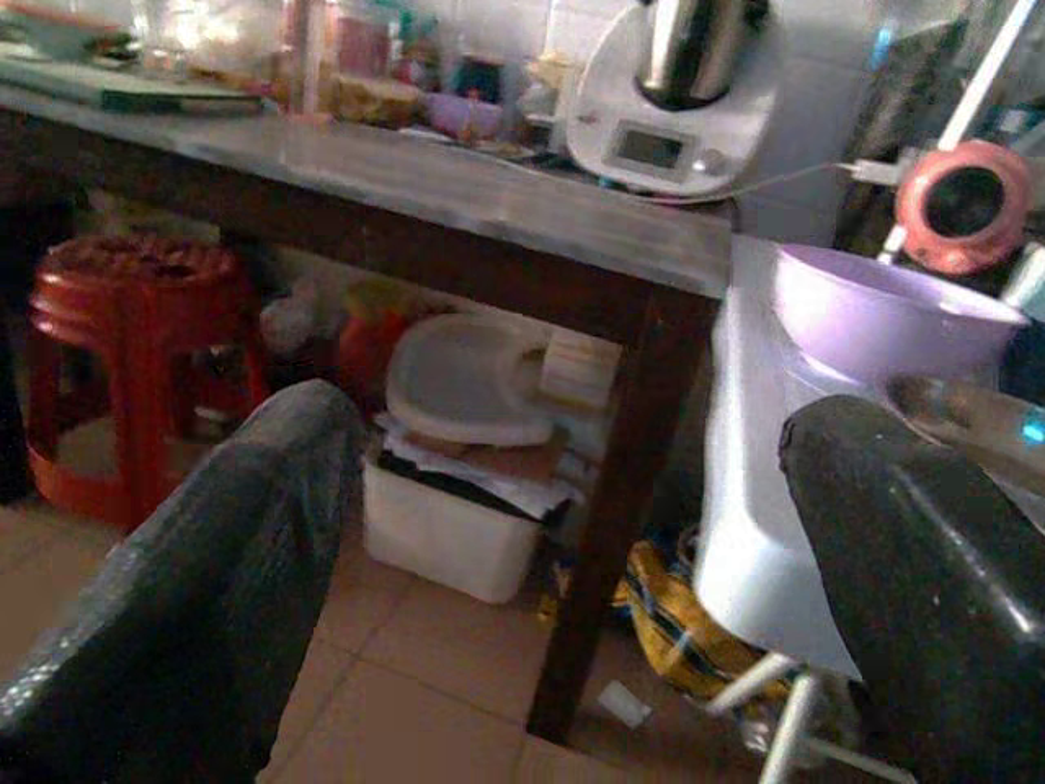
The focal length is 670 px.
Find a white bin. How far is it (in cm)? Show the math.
Pixel: (474, 547)
Opposite edges: (366, 507), (528, 568)
Span in the image = √((528 − 366)² + (568 − 507)²) = 173 px
Real span ≈ 28.9 cm
Depth = focal length × real span / span in the image = 670 × 28.9 / 173 = 111.9 cm
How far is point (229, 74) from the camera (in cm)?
101.3
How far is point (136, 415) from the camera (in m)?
0.971
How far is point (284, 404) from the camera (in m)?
0.087
